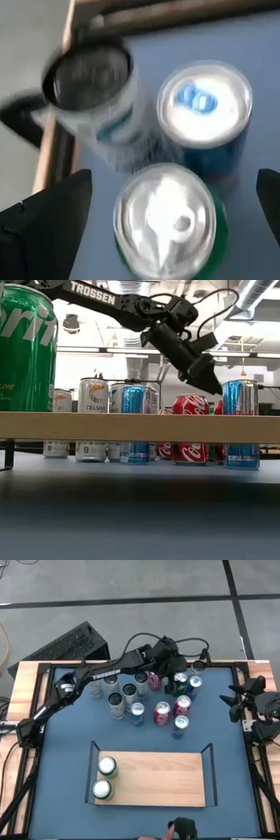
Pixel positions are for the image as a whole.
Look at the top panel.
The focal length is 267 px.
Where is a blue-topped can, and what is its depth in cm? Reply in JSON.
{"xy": [204, 107], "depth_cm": 14.3}
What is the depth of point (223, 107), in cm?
14.2
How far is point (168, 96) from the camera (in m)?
0.15
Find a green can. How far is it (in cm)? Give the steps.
Position in the image: (167, 218)
Endpoints: (112, 221), (216, 221)
Apparent size = 216 - 112 = 104 px
Real size ~ 5.3 cm
Depth = focal length * real size / apparent size = 267 * 5.3 / 104 = 13.6 cm
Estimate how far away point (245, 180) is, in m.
0.25
